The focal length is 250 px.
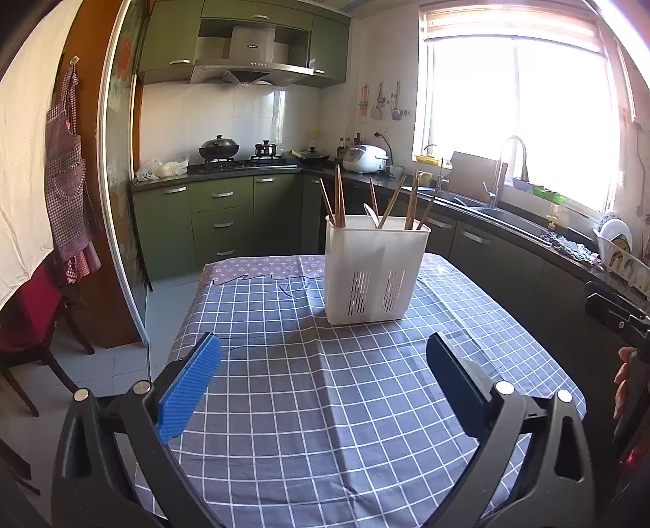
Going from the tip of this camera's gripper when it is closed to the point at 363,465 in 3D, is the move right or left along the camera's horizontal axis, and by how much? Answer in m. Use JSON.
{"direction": "right", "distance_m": 0.040}

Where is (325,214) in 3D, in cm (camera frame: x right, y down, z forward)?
(1.6, -36.1, 171.5)

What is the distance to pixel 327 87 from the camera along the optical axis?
204.3 centimetres

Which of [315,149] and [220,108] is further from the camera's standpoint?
[315,149]

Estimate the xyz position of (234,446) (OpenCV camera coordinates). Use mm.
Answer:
(-89, 182, 192)

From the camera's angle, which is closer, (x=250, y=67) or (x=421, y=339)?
(x=421, y=339)

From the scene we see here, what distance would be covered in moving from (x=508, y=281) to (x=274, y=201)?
5.293 ft

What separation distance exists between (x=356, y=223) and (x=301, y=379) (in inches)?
9.12

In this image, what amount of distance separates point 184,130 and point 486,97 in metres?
2.283

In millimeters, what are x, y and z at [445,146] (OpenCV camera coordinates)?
(860, -840, 1452)

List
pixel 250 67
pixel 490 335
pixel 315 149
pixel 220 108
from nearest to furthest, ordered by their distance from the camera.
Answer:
pixel 490 335
pixel 250 67
pixel 220 108
pixel 315 149

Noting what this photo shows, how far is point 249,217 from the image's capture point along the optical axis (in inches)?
69.89

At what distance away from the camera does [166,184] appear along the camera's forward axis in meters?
1.339

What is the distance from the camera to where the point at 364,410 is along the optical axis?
24.7cm

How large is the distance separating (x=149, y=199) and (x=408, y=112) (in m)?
1.907

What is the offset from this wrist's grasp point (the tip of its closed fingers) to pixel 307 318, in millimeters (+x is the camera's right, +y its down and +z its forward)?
(-24, 48, 260)

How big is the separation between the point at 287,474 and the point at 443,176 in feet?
5.392

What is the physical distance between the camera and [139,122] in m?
1.343

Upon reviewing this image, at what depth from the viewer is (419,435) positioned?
0.212 m

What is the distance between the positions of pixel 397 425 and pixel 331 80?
243.7cm

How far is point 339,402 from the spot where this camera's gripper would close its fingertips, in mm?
175

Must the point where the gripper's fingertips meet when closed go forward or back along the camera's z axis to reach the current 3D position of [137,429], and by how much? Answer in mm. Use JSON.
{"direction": "back", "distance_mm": 87}

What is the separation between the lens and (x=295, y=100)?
6.742 feet

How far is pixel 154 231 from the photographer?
1.413m

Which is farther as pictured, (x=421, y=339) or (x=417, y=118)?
(x=417, y=118)

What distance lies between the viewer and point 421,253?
0.341 meters

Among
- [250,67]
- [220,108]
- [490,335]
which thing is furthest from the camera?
[220,108]
